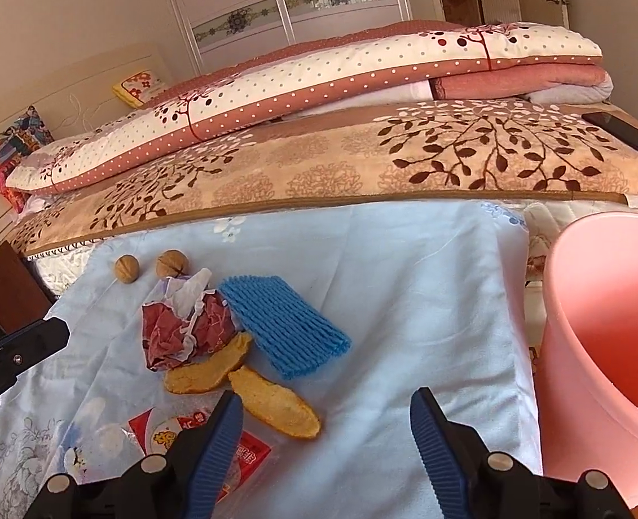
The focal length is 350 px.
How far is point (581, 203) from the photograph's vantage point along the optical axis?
364 mm

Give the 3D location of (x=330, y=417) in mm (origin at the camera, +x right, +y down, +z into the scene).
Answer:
(6, 89, 184)

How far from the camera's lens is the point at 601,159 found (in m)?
0.336

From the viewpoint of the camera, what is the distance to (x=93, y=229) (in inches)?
24.17

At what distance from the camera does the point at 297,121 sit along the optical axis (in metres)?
0.645

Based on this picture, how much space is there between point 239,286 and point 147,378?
111 millimetres

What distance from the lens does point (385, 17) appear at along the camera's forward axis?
203.5cm

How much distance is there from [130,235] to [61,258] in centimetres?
48.6

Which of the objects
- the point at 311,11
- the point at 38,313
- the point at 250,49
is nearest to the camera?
the point at 38,313

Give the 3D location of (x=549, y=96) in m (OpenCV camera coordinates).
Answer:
(0.429, -0.331, 0.505)

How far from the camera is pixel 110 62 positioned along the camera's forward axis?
1601mm

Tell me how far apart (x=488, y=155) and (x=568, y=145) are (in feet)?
0.423

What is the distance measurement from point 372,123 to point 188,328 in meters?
0.439

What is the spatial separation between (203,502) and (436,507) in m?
0.119

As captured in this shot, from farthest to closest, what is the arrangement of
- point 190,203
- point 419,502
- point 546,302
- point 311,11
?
point 311,11 → point 190,203 → point 546,302 → point 419,502

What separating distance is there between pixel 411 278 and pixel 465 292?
4.5 centimetres

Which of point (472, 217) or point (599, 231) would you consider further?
point (472, 217)

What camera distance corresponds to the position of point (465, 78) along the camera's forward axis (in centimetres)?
53.8

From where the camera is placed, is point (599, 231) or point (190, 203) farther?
point (190, 203)

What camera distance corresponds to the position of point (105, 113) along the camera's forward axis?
1.578m

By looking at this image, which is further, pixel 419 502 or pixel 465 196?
pixel 465 196

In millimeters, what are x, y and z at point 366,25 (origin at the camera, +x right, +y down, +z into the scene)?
(323, -1725, 2109)

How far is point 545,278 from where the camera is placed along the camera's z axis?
185mm
